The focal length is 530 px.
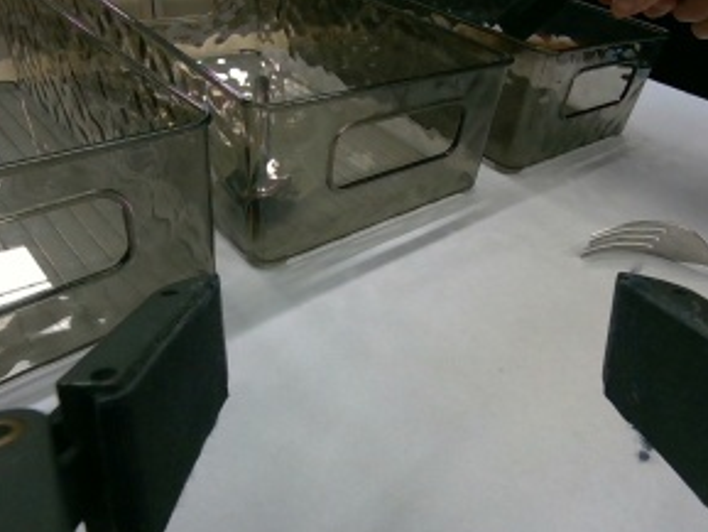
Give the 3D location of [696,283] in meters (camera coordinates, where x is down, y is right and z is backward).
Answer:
(0.009, 0.176, -0.264)

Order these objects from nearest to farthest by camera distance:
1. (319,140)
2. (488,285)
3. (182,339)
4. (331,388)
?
1. (182,339)
2. (331,388)
3. (319,140)
4. (488,285)

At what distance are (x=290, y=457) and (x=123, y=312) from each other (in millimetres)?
80

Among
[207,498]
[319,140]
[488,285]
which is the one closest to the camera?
[207,498]

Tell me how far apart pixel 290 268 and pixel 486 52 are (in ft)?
0.510

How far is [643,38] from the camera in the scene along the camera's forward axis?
0.369m

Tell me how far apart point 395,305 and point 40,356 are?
0.132 m

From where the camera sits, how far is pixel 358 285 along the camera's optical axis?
0.237 meters

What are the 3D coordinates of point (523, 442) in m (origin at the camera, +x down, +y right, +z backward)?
(0.061, 0.059, -0.181)

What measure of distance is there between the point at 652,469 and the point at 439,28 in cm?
24.4

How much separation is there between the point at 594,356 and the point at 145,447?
19.5 cm

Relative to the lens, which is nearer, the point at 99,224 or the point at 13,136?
the point at 99,224

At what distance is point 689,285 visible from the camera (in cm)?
26.2

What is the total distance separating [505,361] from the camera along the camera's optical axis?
210 millimetres

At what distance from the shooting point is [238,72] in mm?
420

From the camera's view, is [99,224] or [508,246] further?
[508,246]

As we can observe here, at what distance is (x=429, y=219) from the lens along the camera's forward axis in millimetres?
284

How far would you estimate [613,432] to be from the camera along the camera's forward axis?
7.38 inches

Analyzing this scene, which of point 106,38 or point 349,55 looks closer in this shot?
point 106,38

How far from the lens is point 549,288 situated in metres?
0.250

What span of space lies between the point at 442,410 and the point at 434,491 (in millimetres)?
31

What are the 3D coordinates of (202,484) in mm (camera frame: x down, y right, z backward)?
(65, -45, -159)

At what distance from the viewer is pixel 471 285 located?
245 mm
